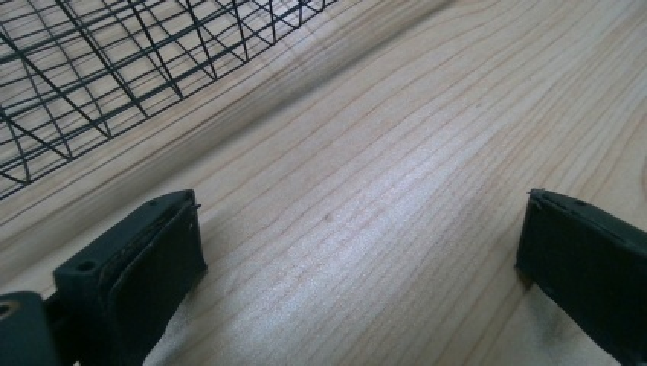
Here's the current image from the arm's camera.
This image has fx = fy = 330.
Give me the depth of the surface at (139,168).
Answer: Estimated at 4.4 inches.
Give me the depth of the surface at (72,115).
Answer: Estimated at 4.9 inches.
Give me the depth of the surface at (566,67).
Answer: Estimated at 5.1 inches.
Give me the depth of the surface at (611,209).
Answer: Estimated at 4.1 inches.
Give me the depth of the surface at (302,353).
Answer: Estimated at 3.4 inches.
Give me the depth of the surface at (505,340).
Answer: Estimated at 3.4 inches.
